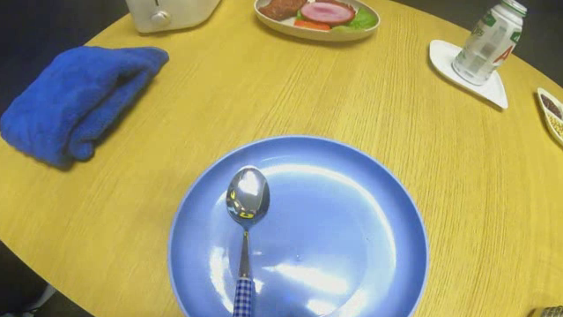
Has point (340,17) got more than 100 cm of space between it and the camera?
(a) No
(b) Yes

a

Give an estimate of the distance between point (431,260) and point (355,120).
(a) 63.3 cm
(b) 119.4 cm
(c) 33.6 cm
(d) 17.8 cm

d

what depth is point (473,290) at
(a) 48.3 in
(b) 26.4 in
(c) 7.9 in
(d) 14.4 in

c

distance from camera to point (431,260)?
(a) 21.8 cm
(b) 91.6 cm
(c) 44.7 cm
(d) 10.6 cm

a

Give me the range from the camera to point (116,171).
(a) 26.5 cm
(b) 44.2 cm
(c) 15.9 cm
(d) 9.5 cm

a

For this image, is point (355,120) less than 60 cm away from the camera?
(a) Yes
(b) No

a

